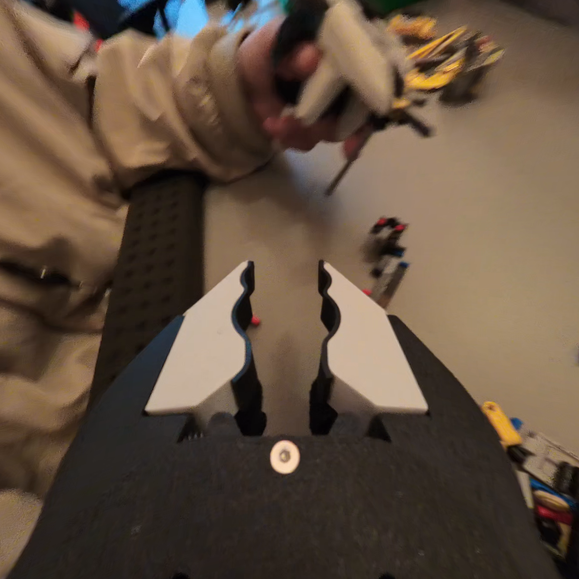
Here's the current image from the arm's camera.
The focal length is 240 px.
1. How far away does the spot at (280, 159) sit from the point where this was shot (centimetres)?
about 32.0 centimeters
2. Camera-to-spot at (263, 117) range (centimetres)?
about 23.3 centimeters
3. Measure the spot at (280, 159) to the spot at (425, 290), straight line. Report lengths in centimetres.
about 24.4 centimeters
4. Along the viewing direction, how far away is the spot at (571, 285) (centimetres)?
about 18.1 centimeters
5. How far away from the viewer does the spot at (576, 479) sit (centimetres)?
about 13.4 centimeters
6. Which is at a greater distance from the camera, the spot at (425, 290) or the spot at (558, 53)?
the spot at (558, 53)
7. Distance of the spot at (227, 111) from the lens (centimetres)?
about 25.0 centimeters
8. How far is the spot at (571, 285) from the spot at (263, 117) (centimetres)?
about 29.0 centimeters
